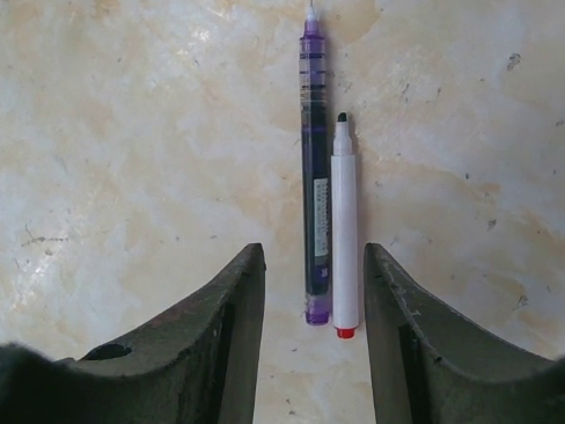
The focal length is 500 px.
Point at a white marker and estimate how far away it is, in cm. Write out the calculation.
Position in the image: (346, 314)
Edges: (342, 112), (346, 337)
Size in the image = √((346 − 342)² + (337 − 112)²) = 225 px
Physical size ≈ 8.6 cm
Depth = focal length × physical size ÷ size in the image = 500 × 8.6 ÷ 225 = 19.1 cm
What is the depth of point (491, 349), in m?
0.075
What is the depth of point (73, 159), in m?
0.234
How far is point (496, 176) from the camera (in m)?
0.175
